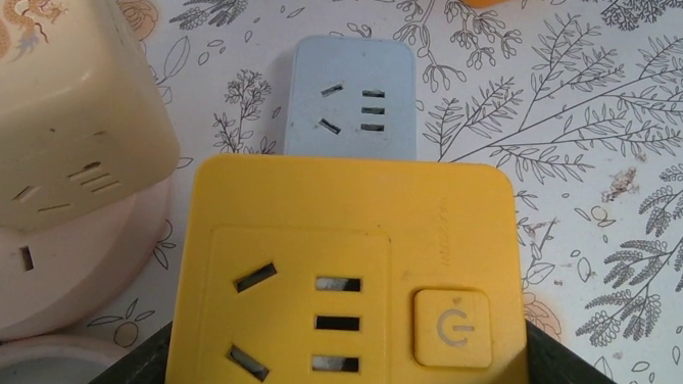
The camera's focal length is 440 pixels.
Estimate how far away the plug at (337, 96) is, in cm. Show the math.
Actual span: about 4.3 cm
Edges: (291, 94), (415, 100)
Apparent span = sqrt((415 - 291)^2 + (100 - 94)^2) = 124 px
Depth = focal length * actual span / apparent span = 440 * 4.3 / 124 = 15.3 cm
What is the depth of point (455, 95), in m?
0.18
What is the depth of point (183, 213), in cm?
16.5
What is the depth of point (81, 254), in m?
0.13
